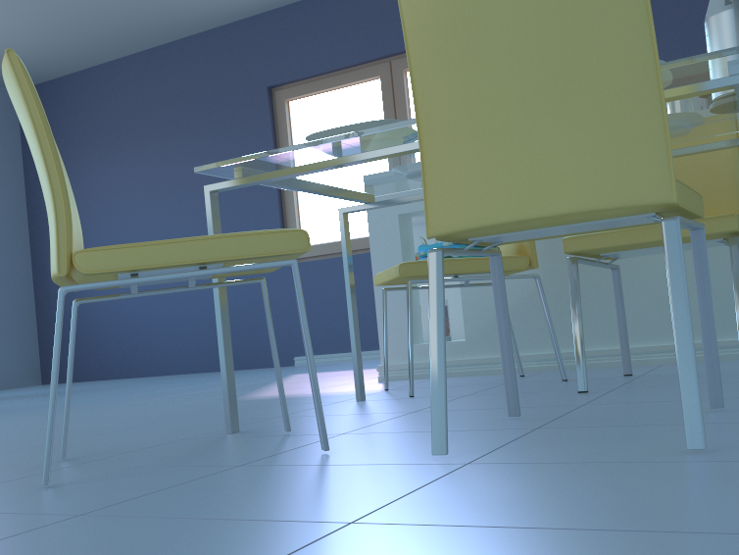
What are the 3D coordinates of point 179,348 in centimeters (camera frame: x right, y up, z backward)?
(-143, -54, -648)

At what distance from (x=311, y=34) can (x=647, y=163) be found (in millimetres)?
5075

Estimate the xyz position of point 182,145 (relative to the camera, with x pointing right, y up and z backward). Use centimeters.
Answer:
(-140, 99, -648)

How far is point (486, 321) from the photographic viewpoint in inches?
123

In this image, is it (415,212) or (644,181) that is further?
(415,212)

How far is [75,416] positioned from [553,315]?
5.49 ft

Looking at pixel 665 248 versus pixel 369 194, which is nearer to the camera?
pixel 665 248

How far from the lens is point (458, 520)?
871mm

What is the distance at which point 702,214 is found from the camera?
60.0 inches

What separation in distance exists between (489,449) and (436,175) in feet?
1.40

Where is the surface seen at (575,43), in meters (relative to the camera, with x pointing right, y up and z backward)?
(0.28, 0.32, -1.23)

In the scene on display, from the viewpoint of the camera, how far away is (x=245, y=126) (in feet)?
20.5

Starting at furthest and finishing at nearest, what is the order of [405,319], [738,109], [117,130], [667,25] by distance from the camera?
1. [117,130]
2. [667,25]
3. [405,319]
4. [738,109]

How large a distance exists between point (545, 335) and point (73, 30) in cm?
453

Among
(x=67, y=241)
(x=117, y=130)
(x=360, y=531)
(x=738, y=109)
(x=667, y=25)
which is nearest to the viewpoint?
(x=360, y=531)

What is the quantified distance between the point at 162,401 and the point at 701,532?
9.14ft

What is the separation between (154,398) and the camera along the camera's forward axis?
11.7 feet

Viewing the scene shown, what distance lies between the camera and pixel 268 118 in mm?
6150

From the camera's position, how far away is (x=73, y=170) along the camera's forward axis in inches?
275

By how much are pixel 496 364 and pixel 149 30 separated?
4314mm

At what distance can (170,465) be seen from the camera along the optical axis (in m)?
1.46

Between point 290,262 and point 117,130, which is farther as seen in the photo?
point 117,130

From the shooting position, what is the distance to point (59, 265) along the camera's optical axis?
1.36 metres
